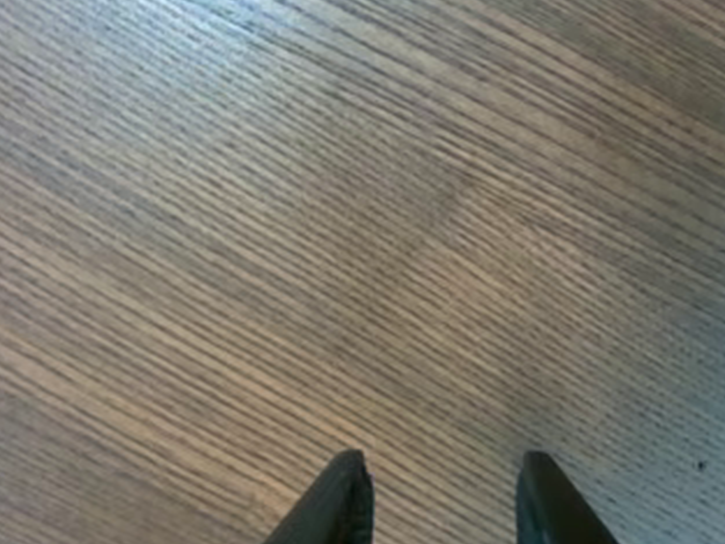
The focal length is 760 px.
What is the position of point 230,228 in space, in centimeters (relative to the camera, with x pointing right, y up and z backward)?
(-2.8, 1.0, -16.8)

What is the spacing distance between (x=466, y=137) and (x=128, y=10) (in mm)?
74

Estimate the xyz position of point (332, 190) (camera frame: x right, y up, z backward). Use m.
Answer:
(-0.006, 0.017, -0.162)

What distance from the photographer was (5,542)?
202mm

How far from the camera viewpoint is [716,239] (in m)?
0.153

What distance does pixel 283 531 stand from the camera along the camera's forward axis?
76 mm

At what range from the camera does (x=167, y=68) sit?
6.26 inches

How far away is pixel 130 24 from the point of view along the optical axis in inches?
6.19

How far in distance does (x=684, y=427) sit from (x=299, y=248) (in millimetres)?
96

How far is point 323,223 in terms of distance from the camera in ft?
0.539

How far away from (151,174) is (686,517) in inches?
5.72

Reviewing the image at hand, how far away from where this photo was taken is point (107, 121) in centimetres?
16.4

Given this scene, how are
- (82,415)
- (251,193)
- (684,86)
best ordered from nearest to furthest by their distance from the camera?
(684,86) < (251,193) < (82,415)

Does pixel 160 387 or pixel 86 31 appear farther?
pixel 160 387

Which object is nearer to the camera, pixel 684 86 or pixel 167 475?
pixel 684 86

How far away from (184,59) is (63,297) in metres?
0.062

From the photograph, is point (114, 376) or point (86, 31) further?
point (114, 376)

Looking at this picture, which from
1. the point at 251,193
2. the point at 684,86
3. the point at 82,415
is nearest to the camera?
the point at 684,86

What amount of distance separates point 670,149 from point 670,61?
0.018 meters

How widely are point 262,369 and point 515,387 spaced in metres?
0.058

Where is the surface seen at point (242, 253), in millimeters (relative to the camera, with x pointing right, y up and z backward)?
(-26, 4, -169)

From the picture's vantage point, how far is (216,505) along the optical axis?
0.190 meters

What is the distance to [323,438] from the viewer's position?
0.180 meters
